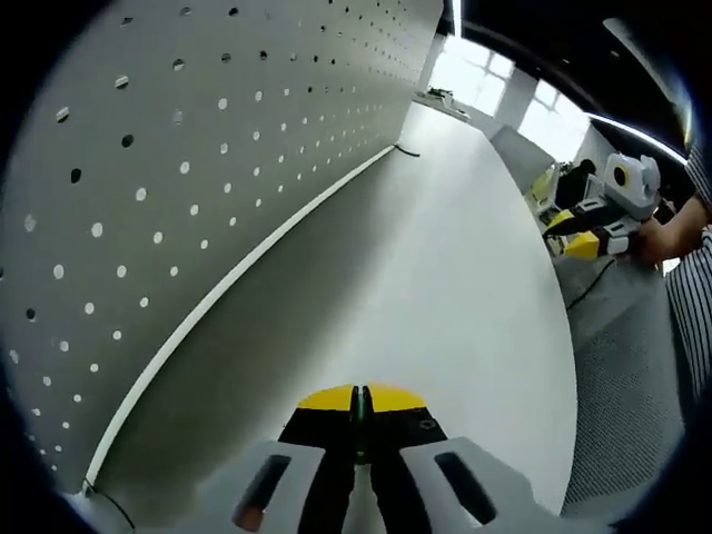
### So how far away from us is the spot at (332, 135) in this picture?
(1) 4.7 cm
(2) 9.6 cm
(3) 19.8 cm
(3) 19.8 cm

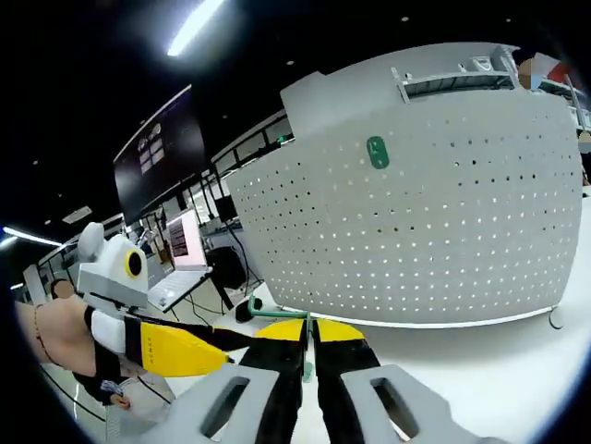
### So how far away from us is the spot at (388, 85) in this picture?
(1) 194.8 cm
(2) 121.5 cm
(1) 194.8 cm

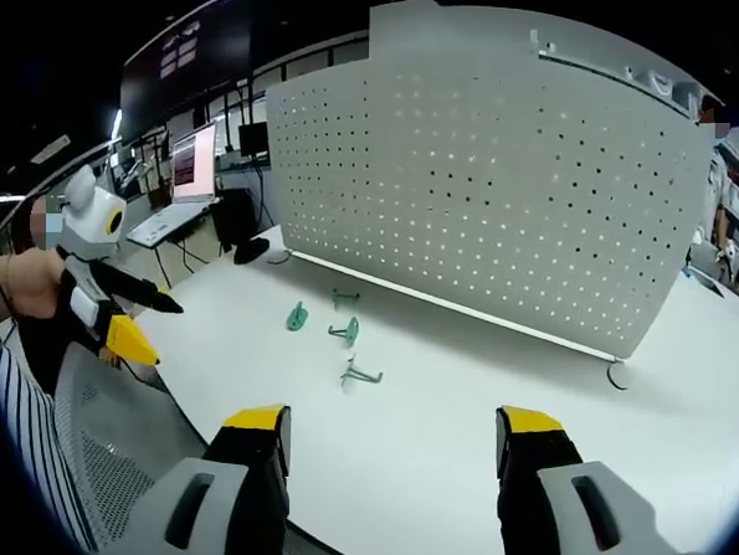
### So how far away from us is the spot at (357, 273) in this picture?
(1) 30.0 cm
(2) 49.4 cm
(2) 49.4 cm

